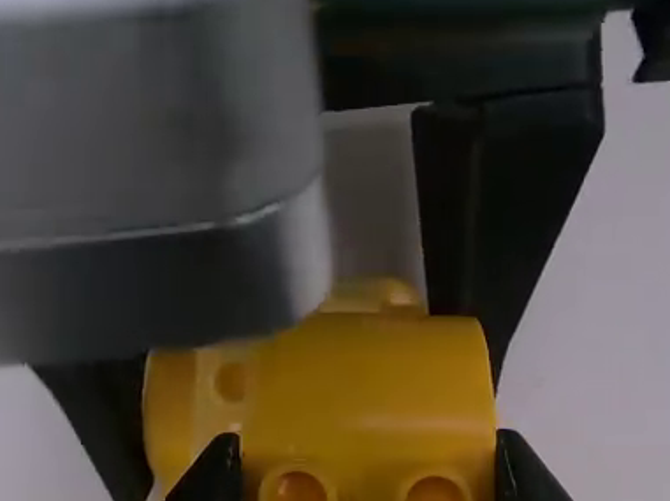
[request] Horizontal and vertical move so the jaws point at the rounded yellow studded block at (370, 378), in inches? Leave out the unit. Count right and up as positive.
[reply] (0.1, 0.6)
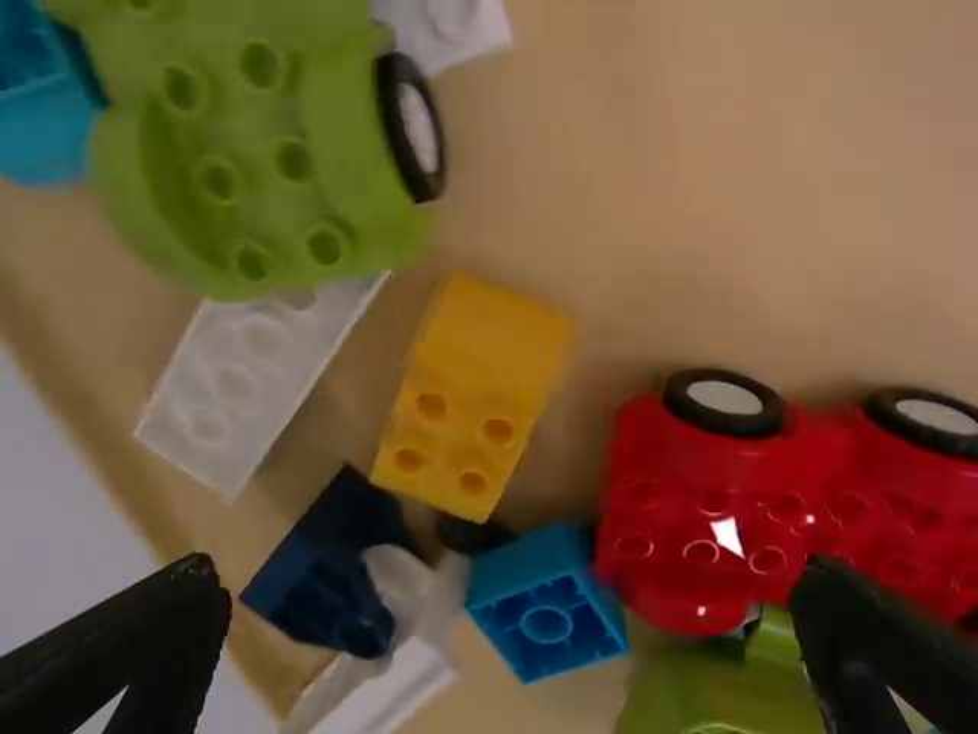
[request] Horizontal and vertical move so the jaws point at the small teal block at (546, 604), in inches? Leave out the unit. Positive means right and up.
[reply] (0.4, -1.8)
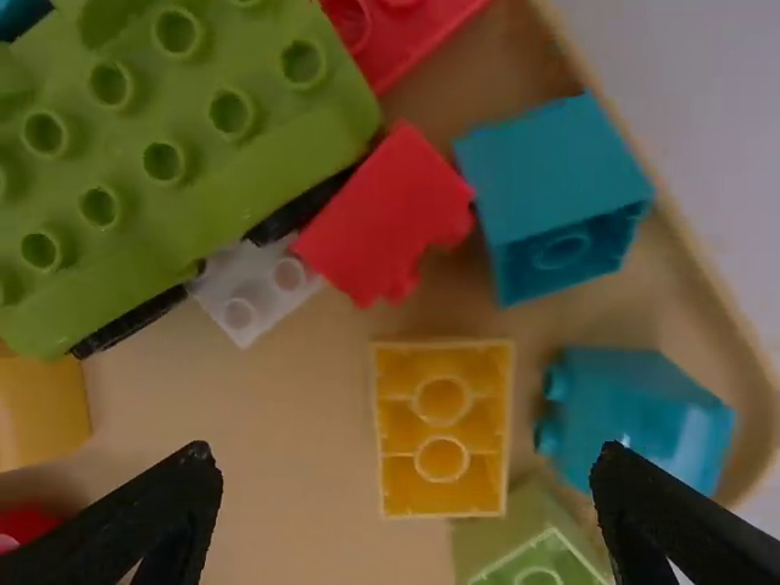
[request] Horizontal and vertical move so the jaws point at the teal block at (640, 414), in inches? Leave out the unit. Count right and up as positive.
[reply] (2.2, 0.0)
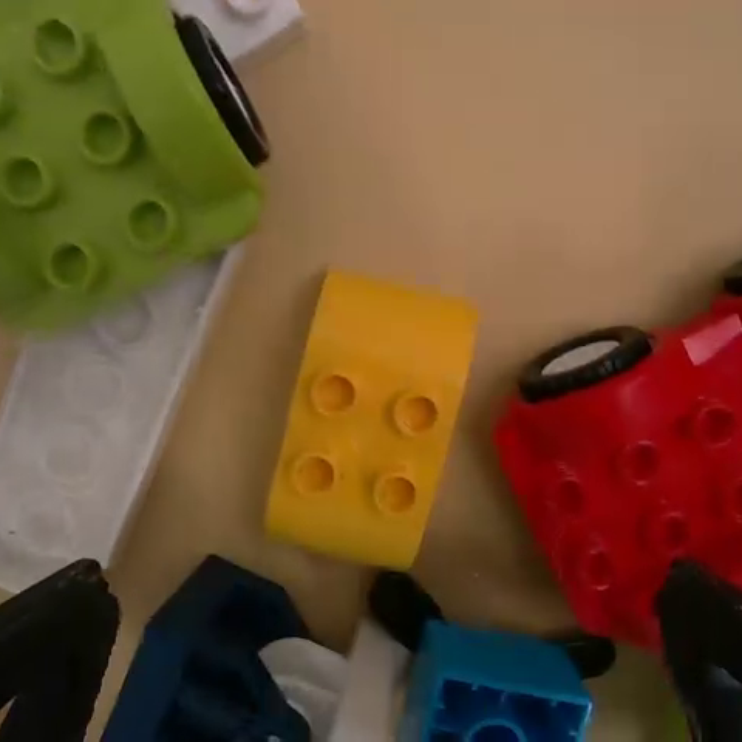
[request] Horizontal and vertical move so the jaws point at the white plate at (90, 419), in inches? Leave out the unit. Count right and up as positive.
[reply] (-2.4, 0.3)
